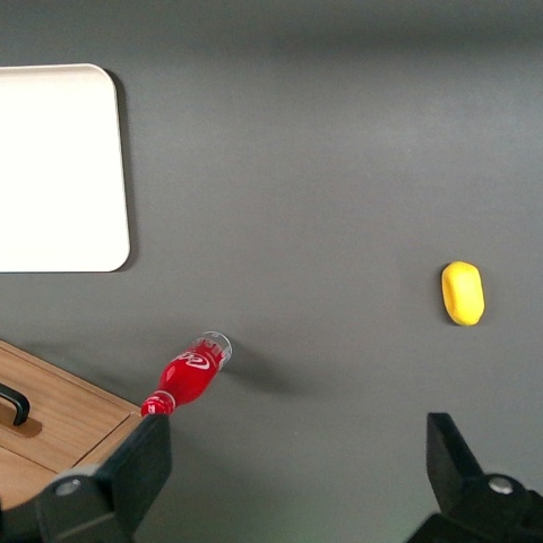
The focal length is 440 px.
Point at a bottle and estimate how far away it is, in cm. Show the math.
Position in the image: (186, 378)
Opposite edges: (169, 364), (203, 391)
Span in pixels = sqrt((203 - 169)^2 + (391 - 364)^2) = 43 px
Real span: about 4.9 cm
Distance from the camera = focal length * real span / span in pixels = 440 * 4.9 / 43 = 50.1 cm
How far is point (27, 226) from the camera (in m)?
0.59
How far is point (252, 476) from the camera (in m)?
0.64
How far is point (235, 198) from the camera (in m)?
0.57
